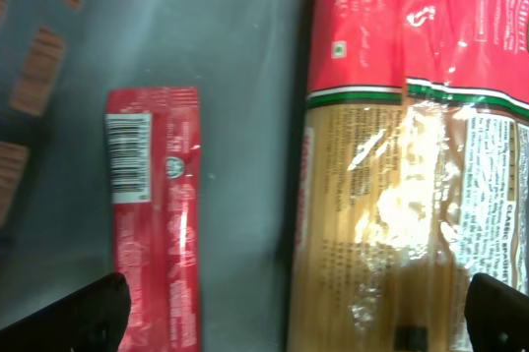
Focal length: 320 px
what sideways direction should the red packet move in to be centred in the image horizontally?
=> Right.
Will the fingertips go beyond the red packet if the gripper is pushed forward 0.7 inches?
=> No.
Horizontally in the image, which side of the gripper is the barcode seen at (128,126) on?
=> Left.
